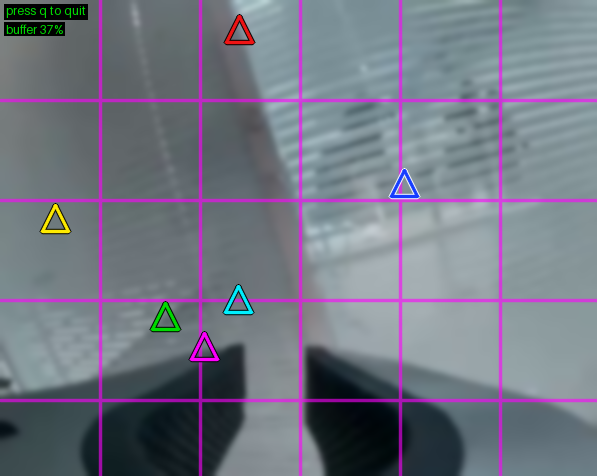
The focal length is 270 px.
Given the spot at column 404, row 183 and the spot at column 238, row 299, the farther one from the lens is the spot at column 238, row 299.
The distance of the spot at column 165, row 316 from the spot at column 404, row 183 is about 0.44 metres.
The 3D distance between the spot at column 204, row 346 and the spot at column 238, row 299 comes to 0.12 metres.
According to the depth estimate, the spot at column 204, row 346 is 0.44 metres from the camera.
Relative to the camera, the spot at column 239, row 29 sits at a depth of 0.31 metres.
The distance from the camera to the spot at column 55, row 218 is 0.43 metres.
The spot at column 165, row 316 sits 0.44 metres from the camera.
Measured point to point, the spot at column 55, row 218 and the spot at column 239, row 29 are 0.52 metres apart.
